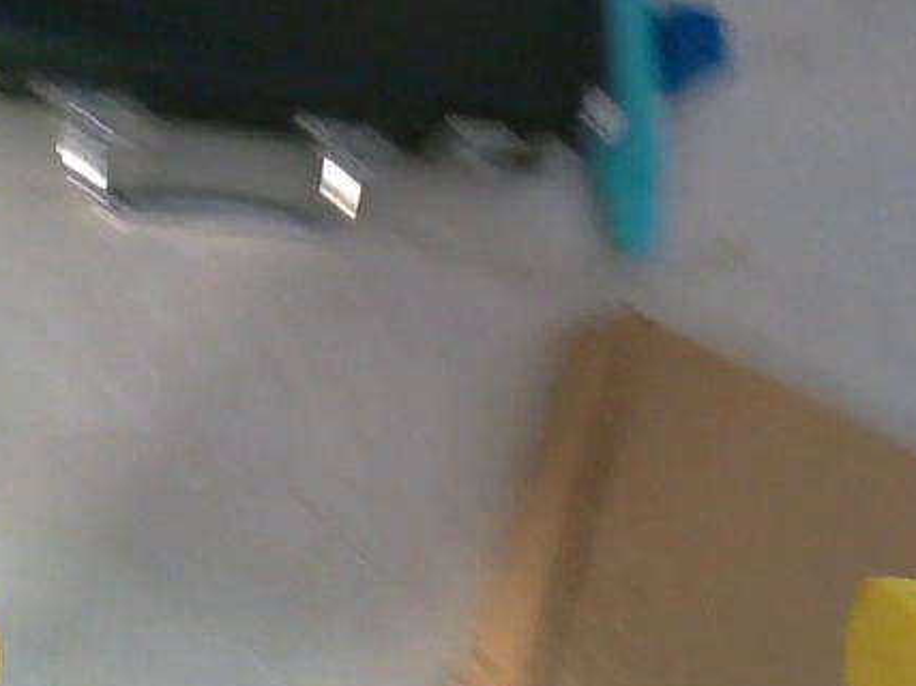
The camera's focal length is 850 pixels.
Q1. From the fingertips, how far forward (along the gripper axis) is the paper box @ (x=766, y=586) in cm?
A1. 17.9 cm

Q2. Does reaching the paper box @ (x=766, y=586) mean moving the hand left or right?
A2. right

